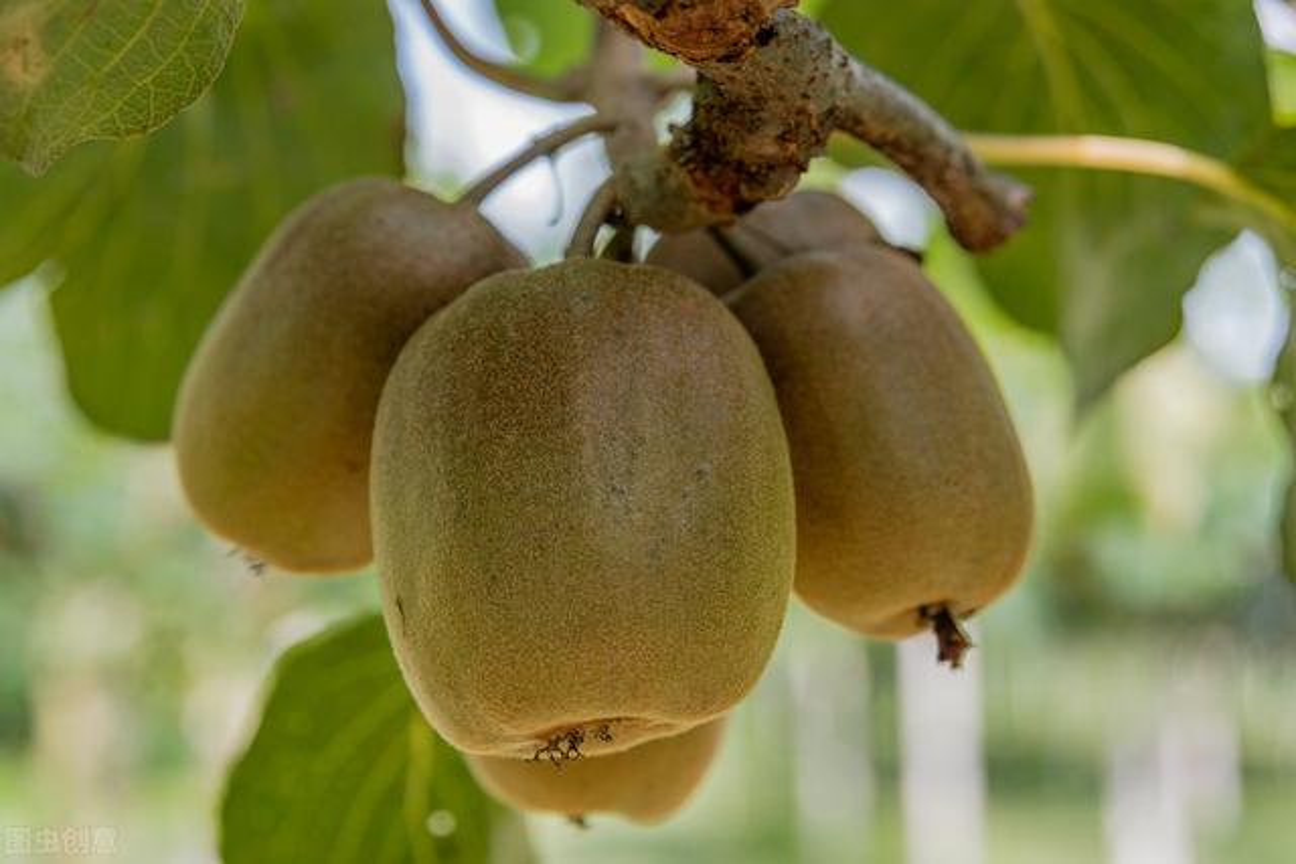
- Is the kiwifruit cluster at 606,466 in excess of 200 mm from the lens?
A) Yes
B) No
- A) Yes
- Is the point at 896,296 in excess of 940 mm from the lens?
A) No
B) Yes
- A) No
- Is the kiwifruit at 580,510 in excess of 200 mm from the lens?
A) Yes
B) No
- A) Yes
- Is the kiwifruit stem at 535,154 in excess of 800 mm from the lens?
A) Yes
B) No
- B) No
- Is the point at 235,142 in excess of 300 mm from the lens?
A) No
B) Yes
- B) Yes
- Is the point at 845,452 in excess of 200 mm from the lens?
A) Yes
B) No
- A) Yes
